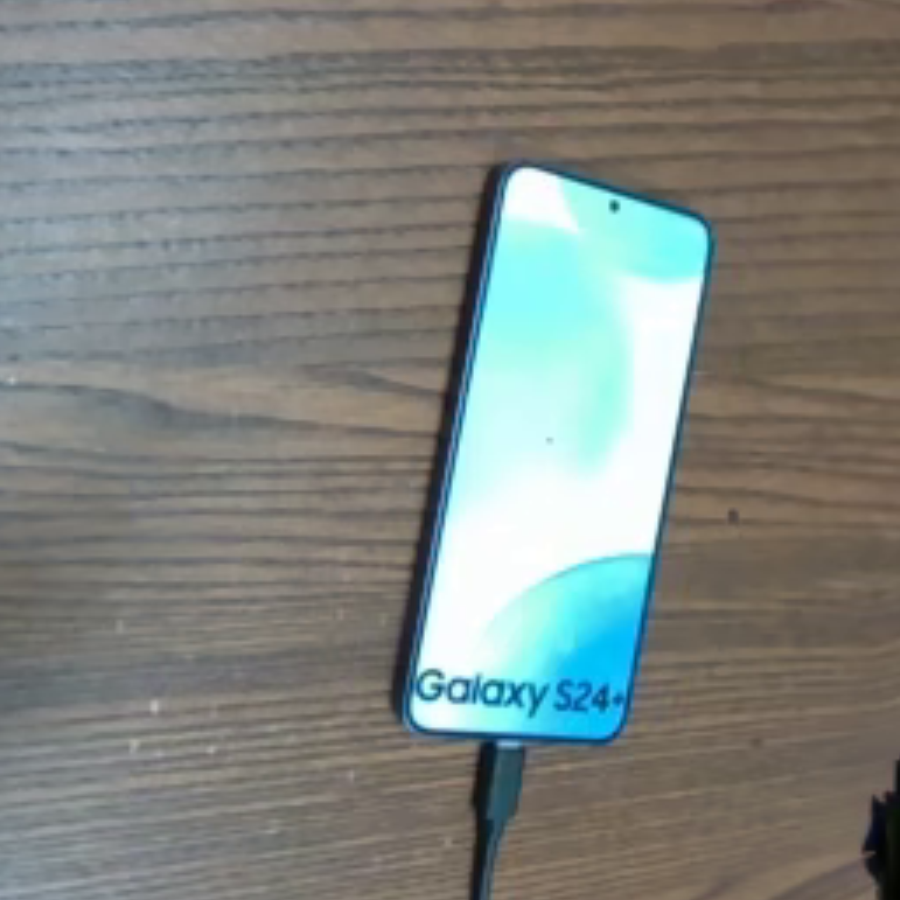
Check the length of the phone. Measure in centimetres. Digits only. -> 15.6
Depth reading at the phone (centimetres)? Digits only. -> 31.8
